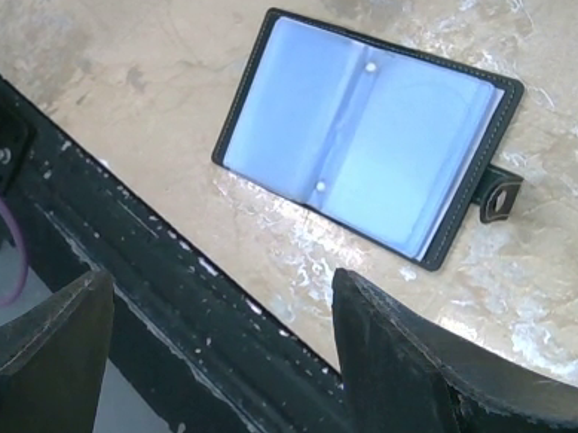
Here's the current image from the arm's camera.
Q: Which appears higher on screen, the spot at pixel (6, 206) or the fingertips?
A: the spot at pixel (6, 206)
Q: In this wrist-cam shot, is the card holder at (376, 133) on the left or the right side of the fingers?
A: right
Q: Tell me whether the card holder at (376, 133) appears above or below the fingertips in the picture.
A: above
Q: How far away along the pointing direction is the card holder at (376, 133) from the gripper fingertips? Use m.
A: 0.155
